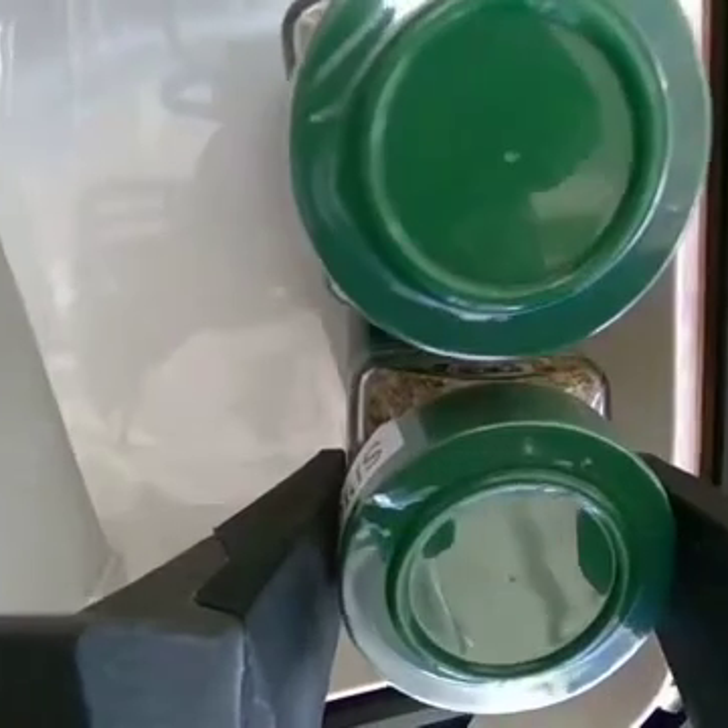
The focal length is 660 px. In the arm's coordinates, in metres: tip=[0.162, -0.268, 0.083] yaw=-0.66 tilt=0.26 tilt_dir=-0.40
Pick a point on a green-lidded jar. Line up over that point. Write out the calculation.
Green-lidded jar: at (504, 551)
Going straight down, the gripper lands at: (493, 479)
Offset right in the image ≈ -0.007 m
Offset up in the image ≈ 0.003 m
Image right, in the arm's axes = (cos(yaw), sin(yaw)) = (cos(-0.66), sin(-0.66)) = (0.790, -0.613)
Image up, in the arm's axes = (-sin(yaw), cos(yaw)) = (0.613, 0.790)
Move = offset right × image right + offset up × image up = -0.007 × (0.790, -0.613) + 0.003 × (0.613, 0.790) = (-0.004, 0.007) m
Target = tip + move = (0.162, -0.268) + (-0.004, 0.007) = (0.158, -0.261) m
Length of the move = √((-0.004)² + 0.007²) = 0.008 m
Already lined up (within 0.02 m)? 0.008 < 0.02, so yes
